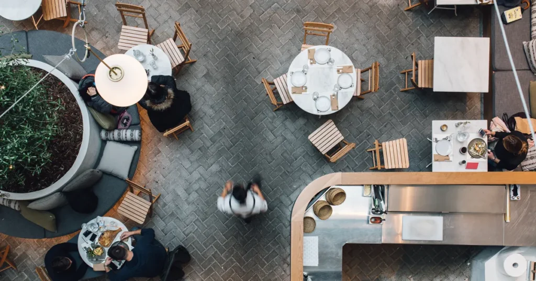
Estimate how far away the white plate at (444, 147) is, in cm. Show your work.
Endpoints: (434, 147), (452, 147)
Actual size ≈ 26.1 cm
Size in pixels = 452 − 434 = 18 px
Focal length ≈ 370 px
Distance = focal length × actual size ÷ size in pixels = 370 × 26.1 ÷ 18 = 536.5 cm
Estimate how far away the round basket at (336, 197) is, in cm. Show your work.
Endpoints: (325, 196), (346, 196)
Actual size ≈ 29.1 cm
Size in pixels = 346 − 325 = 21 px
Distance = focal length × actual size ÷ size in pixels = 370 × 29.1 ÷ 21 = 512.7 cm
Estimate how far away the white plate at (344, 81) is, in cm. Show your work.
Endpoints: (337, 80), (353, 80)
Actual size ≈ 24.2 cm
Size in pixels = 353 − 337 = 16 px
Distance = focal length × actual size ÷ size in pixels = 370 × 24.2 ÷ 16 = 559.6 cm
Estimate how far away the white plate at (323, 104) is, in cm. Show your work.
Endpoints: (323, 96), (323, 112)
Actual size ≈ 24.8 cm
Size in pixels = 112 − 96 = 16 px
Distance = focal length × actual size ÷ size in pixels = 370 × 24.8 ÷ 16 = 573.5 cm
